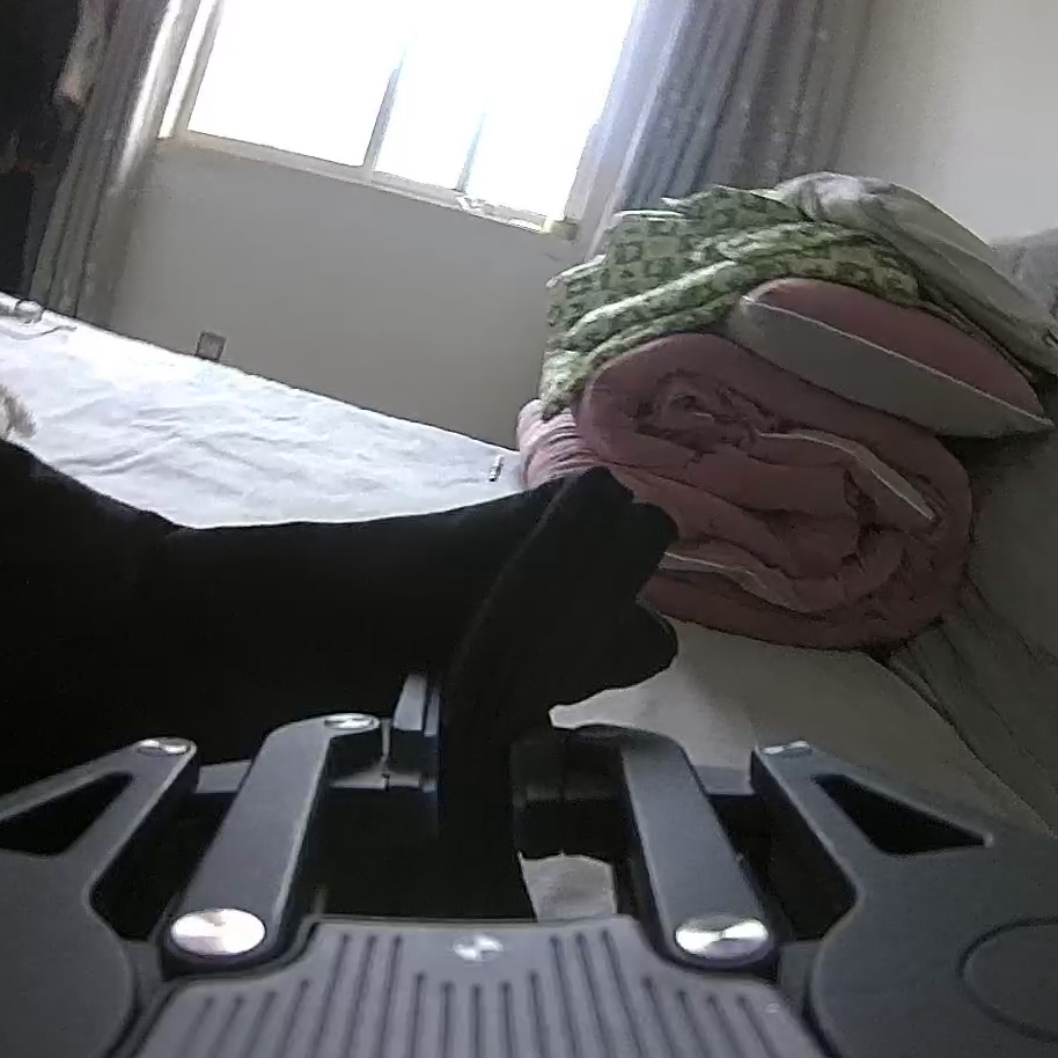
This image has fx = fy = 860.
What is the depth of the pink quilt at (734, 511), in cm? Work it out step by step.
True size ≈ 29.2 cm
Edge pixels: (686, 618), (796, 377)
Apparent size = √((796 - 686)² + (618 - 377)²) = 265 px
Distance from the camera = focal length · true size / apparent size = 860 · 29.2 / 265 = 94.8 cm
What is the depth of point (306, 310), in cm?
255.0
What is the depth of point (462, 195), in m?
2.60
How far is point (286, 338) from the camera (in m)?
2.57
